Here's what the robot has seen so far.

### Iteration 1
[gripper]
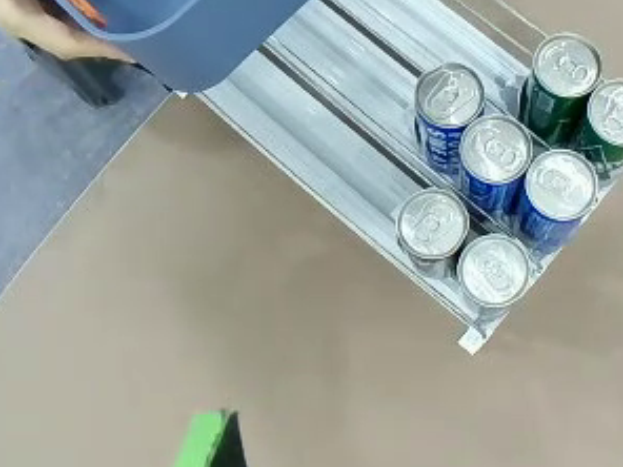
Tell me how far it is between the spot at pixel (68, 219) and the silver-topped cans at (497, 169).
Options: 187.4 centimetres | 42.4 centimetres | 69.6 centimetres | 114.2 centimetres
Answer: 42.4 centimetres
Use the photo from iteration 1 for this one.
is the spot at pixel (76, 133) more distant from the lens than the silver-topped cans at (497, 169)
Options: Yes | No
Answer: Yes

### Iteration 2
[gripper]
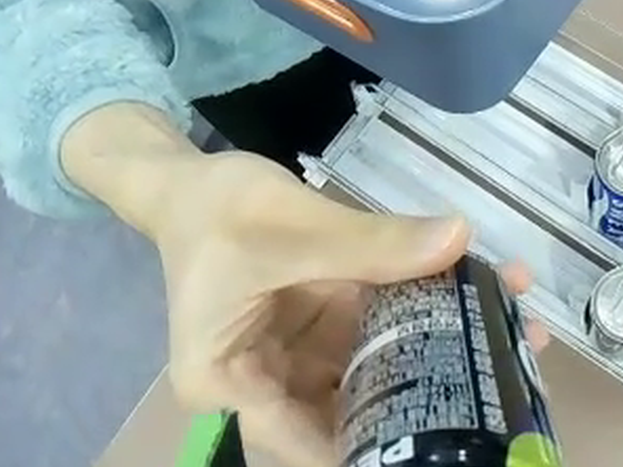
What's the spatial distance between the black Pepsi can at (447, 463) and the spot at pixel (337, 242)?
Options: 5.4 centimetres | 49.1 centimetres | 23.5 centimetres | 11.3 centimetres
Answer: 11.3 centimetres
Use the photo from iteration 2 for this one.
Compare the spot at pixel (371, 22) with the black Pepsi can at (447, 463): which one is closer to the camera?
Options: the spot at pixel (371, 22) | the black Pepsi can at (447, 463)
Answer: the black Pepsi can at (447, 463)
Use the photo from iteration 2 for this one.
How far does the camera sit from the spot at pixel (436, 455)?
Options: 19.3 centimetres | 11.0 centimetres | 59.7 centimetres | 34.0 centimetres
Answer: 11.0 centimetres

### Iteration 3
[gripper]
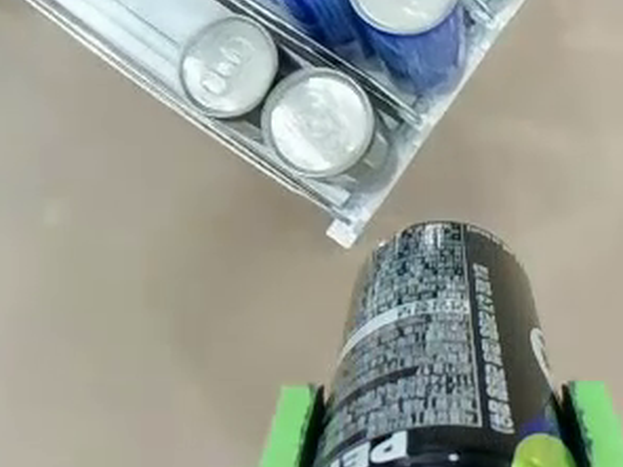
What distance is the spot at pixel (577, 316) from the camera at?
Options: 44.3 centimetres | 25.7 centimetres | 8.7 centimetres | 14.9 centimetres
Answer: 44.3 centimetres

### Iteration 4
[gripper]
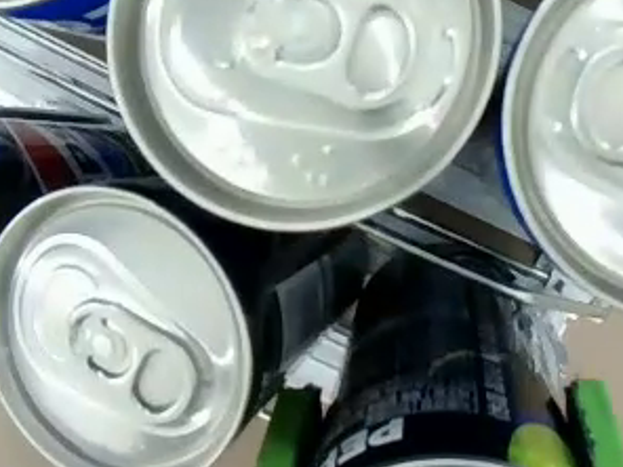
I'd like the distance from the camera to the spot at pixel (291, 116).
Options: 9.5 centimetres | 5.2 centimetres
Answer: 9.5 centimetres
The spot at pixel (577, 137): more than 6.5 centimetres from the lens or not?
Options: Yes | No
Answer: Yes
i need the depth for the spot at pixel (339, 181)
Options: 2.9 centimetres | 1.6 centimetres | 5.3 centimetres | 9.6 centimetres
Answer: 9.6 centimetres
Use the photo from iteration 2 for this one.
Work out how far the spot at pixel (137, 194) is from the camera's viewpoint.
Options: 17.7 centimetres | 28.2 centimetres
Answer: 28.2 centimetres
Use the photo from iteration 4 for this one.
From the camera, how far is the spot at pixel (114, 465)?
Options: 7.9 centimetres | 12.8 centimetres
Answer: 12.8 centimetres
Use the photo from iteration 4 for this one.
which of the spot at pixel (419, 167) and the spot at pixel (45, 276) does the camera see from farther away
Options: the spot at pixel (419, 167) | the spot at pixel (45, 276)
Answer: the spot at pixel (45, 276)
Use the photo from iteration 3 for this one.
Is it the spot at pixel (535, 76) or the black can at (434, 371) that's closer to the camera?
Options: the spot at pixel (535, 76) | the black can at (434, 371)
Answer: the black can at (434, 371)
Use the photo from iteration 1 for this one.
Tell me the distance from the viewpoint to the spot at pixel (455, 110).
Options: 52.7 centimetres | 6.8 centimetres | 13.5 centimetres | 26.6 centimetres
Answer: 52.7 centimetres
